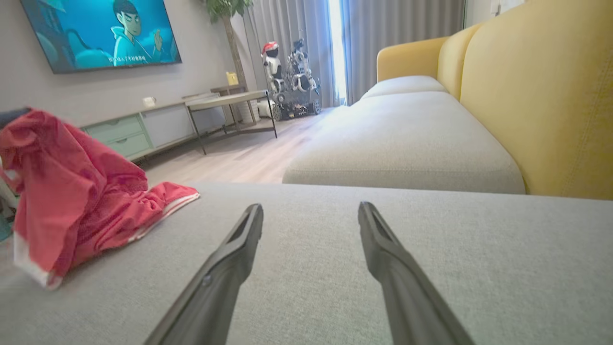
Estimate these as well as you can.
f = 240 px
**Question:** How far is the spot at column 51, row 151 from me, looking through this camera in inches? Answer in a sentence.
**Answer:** The spot at column 51, row 151 sits about 12.1 in away.

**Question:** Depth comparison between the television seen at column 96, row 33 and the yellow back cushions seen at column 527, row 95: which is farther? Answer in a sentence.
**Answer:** The television is more distant.

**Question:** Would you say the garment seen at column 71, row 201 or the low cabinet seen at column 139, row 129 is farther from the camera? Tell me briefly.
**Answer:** The low cabinet, by depth.

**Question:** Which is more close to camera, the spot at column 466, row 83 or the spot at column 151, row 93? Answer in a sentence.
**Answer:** Pretty sure it's the spot at column 466, row 83.

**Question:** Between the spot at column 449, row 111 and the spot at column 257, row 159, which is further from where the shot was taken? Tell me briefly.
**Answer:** the spot at column 257, row 159

